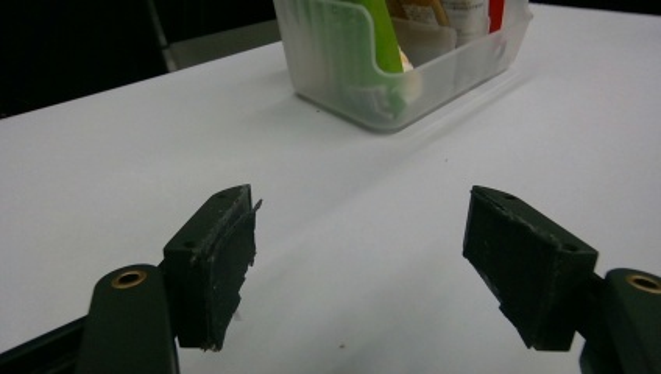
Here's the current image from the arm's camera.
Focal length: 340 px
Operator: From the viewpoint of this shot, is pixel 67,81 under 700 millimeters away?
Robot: Nope
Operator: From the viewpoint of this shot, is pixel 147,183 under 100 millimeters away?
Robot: Nope
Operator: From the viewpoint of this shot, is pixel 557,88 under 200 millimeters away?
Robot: Nope
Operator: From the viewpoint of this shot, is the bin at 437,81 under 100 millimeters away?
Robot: Nope
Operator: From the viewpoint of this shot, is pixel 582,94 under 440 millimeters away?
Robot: Yep
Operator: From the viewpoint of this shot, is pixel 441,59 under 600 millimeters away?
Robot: Yep
